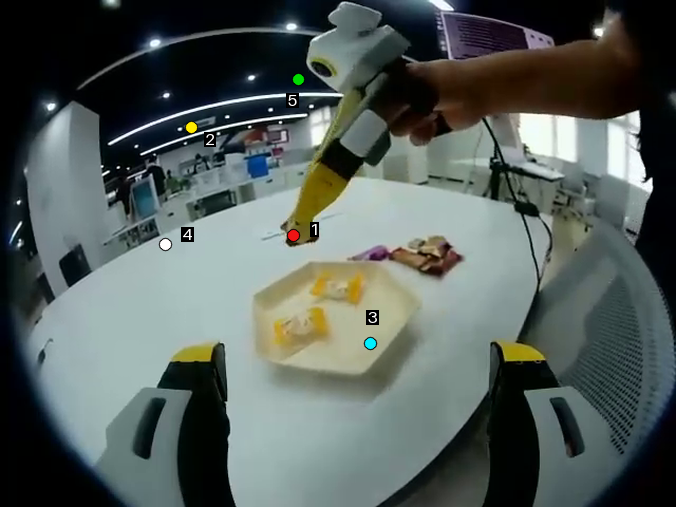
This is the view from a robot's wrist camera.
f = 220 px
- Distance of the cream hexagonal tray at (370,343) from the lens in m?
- ~0.24 m
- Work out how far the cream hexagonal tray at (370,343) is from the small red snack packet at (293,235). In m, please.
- ~0.15 m
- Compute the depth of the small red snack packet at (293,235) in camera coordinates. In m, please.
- ~0.18 m
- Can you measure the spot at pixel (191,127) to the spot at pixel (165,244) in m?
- ~6.15 m
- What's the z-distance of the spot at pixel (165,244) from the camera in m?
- ~0.67 m
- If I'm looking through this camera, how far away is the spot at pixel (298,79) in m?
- ~3.98 m
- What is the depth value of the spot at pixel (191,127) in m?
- ~4.22 m
